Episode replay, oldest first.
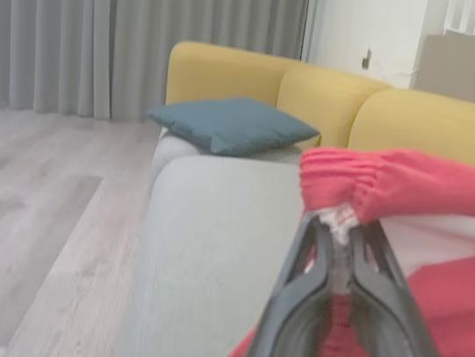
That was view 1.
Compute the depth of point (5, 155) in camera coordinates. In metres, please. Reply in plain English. That's 2.40 meters.
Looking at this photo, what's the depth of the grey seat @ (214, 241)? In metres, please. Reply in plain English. It's 0.83 meters away.
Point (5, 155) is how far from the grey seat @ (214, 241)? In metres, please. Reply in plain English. approx 1.93 meters
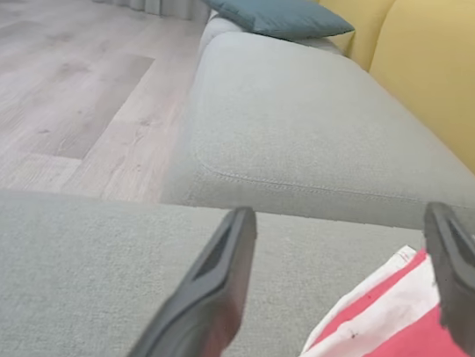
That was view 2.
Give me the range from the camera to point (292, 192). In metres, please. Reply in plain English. It's about 0.62 meters away.
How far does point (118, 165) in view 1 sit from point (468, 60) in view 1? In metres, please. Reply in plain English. Straight line: 1.82 meters.
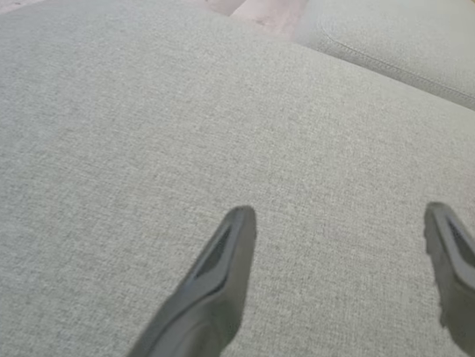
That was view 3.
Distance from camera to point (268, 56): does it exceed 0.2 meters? Yes.
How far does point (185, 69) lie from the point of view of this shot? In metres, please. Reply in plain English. Maybe 0.35 meters.
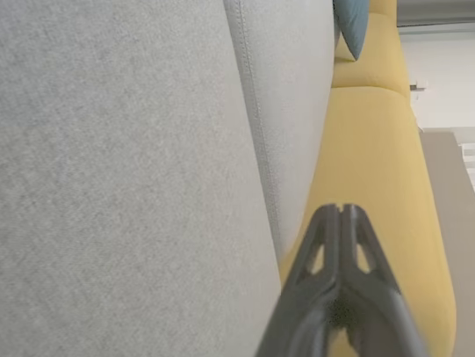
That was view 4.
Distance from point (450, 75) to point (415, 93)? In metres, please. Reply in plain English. ~0.37 meters
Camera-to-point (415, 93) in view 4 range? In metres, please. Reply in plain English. The depth is 2.30 meters.
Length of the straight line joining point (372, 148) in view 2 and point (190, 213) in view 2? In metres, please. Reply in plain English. Just about 0.38 meters.
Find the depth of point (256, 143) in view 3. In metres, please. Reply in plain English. Depth: 0.29 meters.
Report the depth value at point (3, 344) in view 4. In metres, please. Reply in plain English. It's 0.17 meters away.
